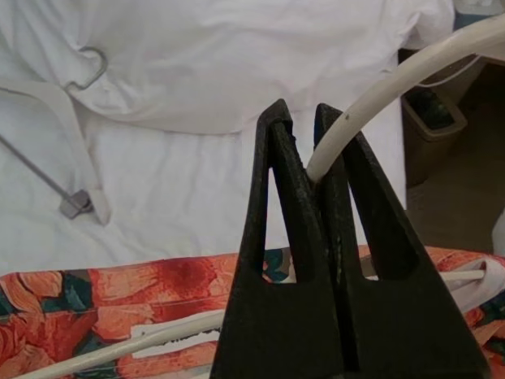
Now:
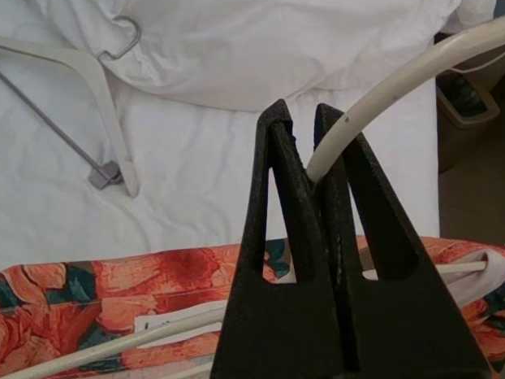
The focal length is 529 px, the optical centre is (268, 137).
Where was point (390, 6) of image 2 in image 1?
[349, 26]
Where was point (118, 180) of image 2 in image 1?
[89, 209]
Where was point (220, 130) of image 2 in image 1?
[189, 154]
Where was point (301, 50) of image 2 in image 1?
[265, 73]
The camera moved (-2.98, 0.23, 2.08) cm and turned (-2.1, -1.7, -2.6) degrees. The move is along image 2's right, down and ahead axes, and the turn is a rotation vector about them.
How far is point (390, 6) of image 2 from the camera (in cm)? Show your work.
In image 1: (349, 26)
Lens distortion: small
With the camera's turn undone = (349, 26) rotated by (2.1, 1.7, 2.6) degrees = (371, 9)
Shift in x = 371 - 390 = -19 px
Pixels from centre = 371 - 268 = 103 px
Depth = (focal length * move right - pixels from centre * move ahead) / shift = (529 * (-2.98) - 103 * 2.08) / (-19) = (-1576.42 - 214.24) / (-19) = -1790.66 / (-19) = 94.2 cm
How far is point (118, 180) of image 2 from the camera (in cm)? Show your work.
In image 1: (89, 209)
Lens distortion: small
With the camera's turn undone = (89, 209) rotated by (2.1, 1.7, 2.6) degrees = (104, 181)
Shift in x = 104 - 118 = -14 px
Pixels from centre = 104 - 268 = -164 px
Depth = (focal length * move right - pixels from centre * move ahead) / shift = (529 * (-2.98) - (-164) * 2.08) / (-14) = (-1576.42 - (-341.12)) / (-14) = -1235.3 / (-14) = 88.2 cm
